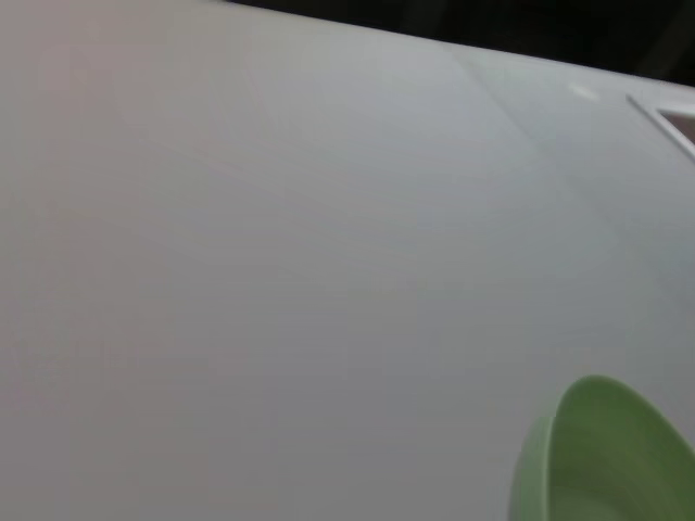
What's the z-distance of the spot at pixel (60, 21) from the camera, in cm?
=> I'd say 48.6 centimeters.
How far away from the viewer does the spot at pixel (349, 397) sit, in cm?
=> That's 31.6 centimeters.
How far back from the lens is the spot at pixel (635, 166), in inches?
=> 24.2 inches, roughly.
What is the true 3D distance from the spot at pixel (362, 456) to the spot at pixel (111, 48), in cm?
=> Estimated: 35.0 centimeters.
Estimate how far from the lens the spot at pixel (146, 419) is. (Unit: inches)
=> It's about 10.8 inches away.
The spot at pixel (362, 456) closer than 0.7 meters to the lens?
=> Yes.
